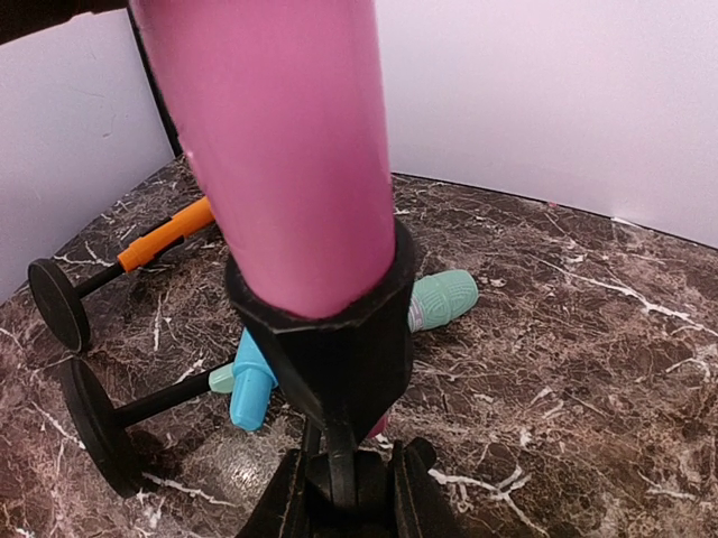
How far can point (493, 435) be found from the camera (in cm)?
25.4

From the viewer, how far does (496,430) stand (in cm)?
25.6

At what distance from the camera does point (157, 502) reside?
23.7 cm

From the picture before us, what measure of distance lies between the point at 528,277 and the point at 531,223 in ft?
0.311

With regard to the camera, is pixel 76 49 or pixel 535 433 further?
pixel 76 49

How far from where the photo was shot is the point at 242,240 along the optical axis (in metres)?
0.063

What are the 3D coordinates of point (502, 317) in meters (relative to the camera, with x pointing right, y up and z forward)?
(0.141, -0.044, 0.334)

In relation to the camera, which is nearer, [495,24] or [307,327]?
[307,327]

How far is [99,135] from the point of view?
59.2 centimetres

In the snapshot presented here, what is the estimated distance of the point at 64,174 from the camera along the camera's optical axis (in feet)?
1.792

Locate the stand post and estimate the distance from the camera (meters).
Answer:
[337,451], 0.083 meters

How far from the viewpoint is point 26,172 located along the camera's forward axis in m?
0.478

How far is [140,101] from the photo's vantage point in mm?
654

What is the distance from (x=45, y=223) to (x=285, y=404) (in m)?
0.573

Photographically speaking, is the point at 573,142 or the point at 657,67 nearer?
the point at 657,67

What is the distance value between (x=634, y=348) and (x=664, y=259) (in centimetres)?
15.9

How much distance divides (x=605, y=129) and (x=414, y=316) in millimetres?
348

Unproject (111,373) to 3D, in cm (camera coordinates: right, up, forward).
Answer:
(-24.3, -10.6, 33.5)
